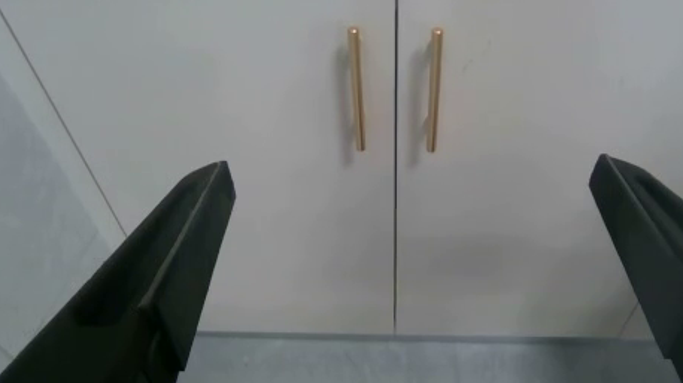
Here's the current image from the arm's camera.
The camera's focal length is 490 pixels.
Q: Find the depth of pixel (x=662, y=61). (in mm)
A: 460 mm
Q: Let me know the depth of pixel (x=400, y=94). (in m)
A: 0.521 m
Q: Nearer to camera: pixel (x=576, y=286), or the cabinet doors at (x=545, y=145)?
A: the cabinet doors at (x=545, y=145)
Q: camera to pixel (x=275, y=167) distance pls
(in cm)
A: 61.6 cm
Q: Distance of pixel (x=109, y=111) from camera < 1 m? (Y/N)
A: Y
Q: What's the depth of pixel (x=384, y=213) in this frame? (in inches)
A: 26.0 in
